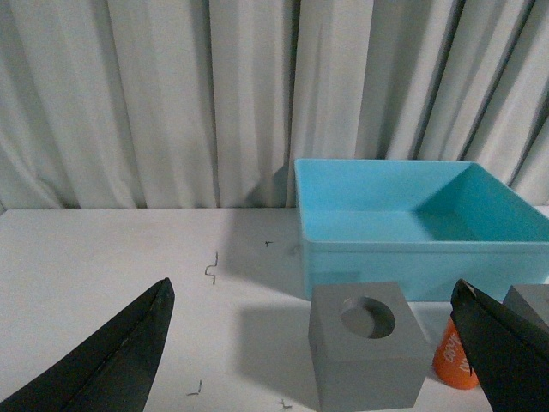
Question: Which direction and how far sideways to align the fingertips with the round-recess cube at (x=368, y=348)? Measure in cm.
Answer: 7.1 centimetres to the right

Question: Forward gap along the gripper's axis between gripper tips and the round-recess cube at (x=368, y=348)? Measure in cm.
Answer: 11.3 centimetres

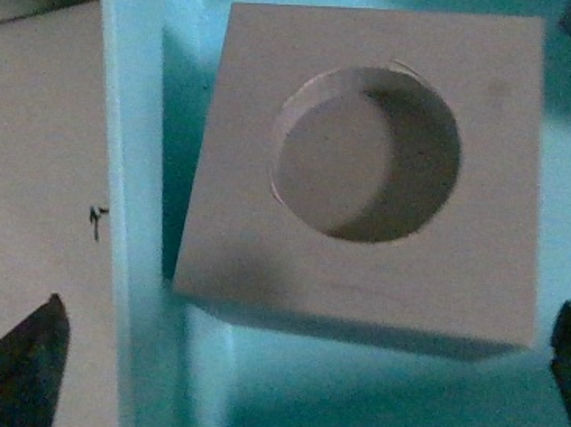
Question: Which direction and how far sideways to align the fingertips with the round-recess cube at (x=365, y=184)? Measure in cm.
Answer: 2.6 centimetres to the right

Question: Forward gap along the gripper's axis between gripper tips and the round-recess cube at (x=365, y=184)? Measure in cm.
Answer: 7.0 centimetres

